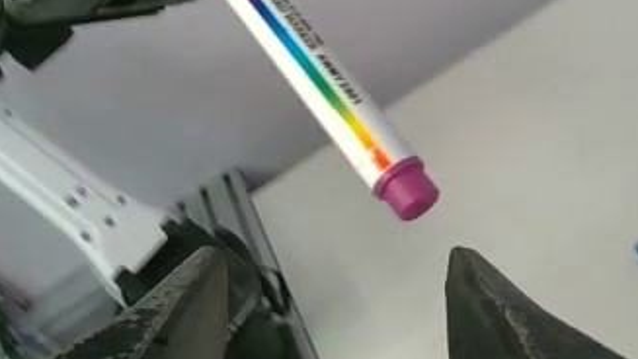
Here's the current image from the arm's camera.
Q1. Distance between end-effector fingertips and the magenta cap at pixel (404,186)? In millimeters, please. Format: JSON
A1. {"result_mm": 22}

